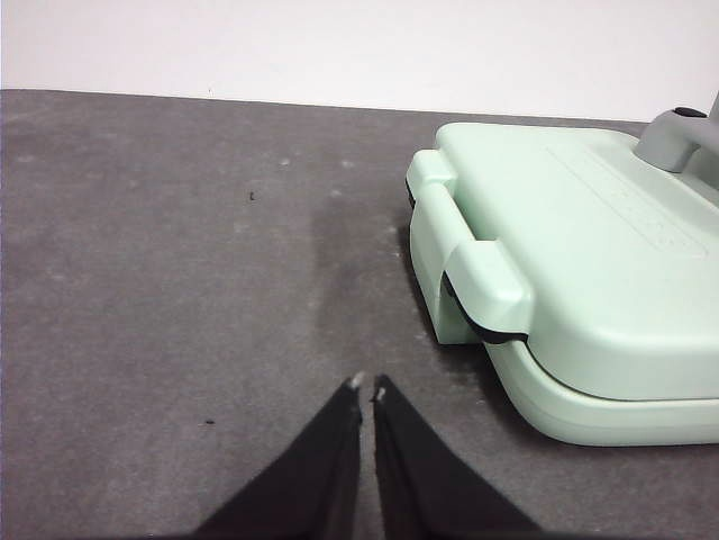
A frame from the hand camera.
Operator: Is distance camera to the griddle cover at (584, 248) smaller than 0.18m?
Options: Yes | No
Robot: No
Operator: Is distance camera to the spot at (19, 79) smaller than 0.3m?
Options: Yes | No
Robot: No
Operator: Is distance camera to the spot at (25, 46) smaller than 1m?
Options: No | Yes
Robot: Yes
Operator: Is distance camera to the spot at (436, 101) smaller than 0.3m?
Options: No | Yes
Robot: No
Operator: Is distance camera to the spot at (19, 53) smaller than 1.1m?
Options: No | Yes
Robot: Yes
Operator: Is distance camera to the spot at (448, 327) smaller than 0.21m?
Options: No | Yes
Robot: No
